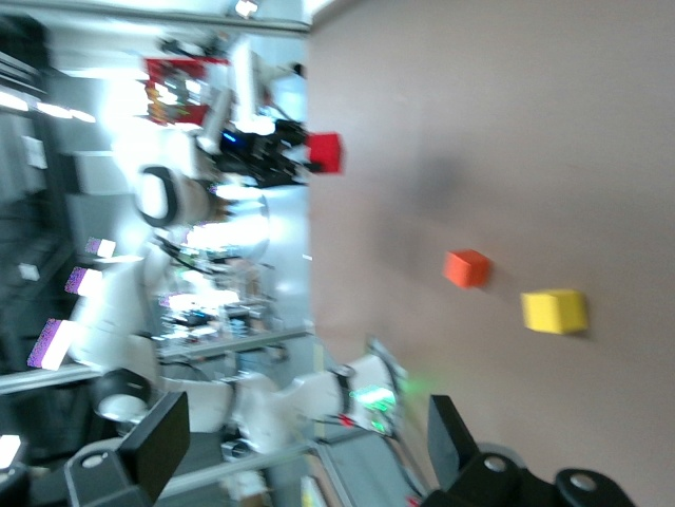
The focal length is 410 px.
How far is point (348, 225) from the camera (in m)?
1.279
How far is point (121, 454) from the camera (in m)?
0.110
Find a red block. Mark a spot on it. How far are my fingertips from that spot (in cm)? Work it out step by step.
Where the fingertips would meet: at (313, 404), depth ≈ 16.4 cm
Red block: at (325, 153), depth ≈ 63.3 cm
Ahead = object depth − fingertip depth = 63.3 − 16.4 = 46.9 cm
Right of the fingertips ≈ -1.2 cm
Down from the fingertips ≈ -21.7 cm
Distance = √(ahead² + right² + down²) = √(46.9² + (-1.2)² + (-21.7)²) = 51.7 cm
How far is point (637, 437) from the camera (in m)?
0.495
